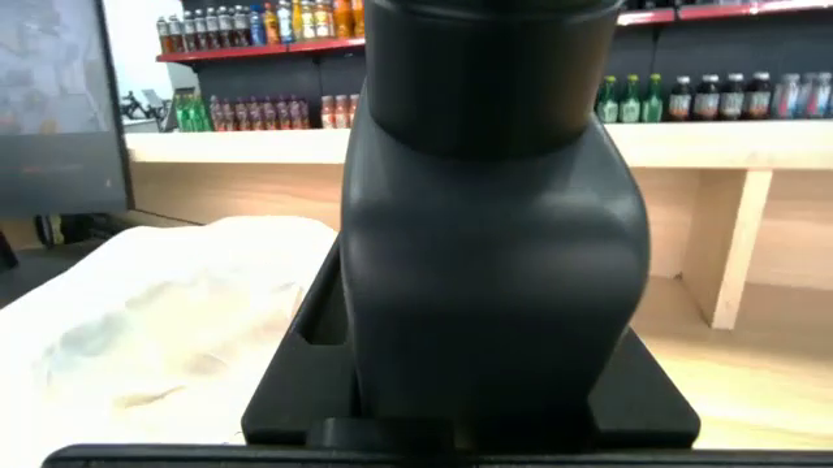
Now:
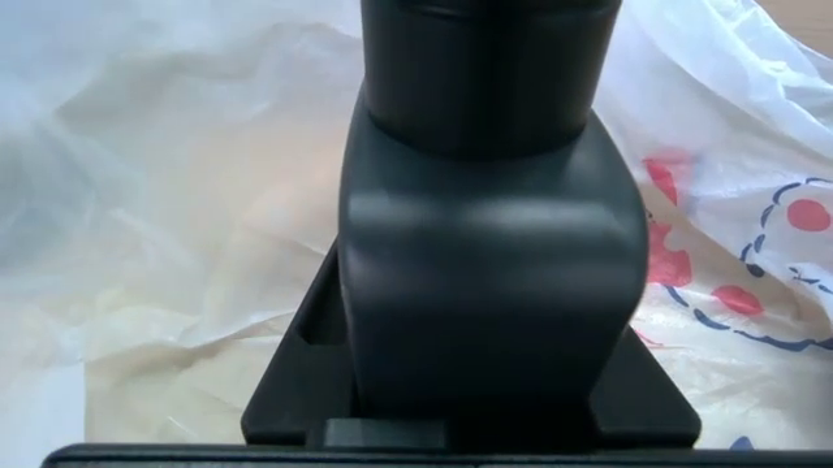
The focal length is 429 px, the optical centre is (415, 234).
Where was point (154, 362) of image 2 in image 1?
[135, 397]
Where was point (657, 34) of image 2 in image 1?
hidden
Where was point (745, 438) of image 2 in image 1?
hidden
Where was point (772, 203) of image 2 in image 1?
hidden
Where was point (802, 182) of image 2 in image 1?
hidden
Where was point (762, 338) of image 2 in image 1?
hidden
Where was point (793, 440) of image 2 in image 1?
hidden
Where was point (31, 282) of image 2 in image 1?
[104, 356]
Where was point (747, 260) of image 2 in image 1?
hidden
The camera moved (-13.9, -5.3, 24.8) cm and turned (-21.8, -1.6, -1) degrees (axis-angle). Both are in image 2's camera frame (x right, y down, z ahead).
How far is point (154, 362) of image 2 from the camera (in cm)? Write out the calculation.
Match in image 1: (135, 397)
Lens distortion: small
Corrected for the turn = (135, 397) rotated by (21.8, 1.6, 1) degrees = (167, 221)
Shift in y = 221 - 362 = -141 px
Pixels from centre = 221 - 234 = -13 px
Depth = (focal length * move down - pixels from centre * move ahead) / shift = (429 * (-5.3) - (-13) * 24.8) / (-141) = (-2273.7 - (-322.4)) / (-141) = -1951.3 / (-141) = 13.8 cm
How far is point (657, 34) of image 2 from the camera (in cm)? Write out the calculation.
Match in image 1: hidden, so can't triangulate
Depth by eye ~ 15.7 cm
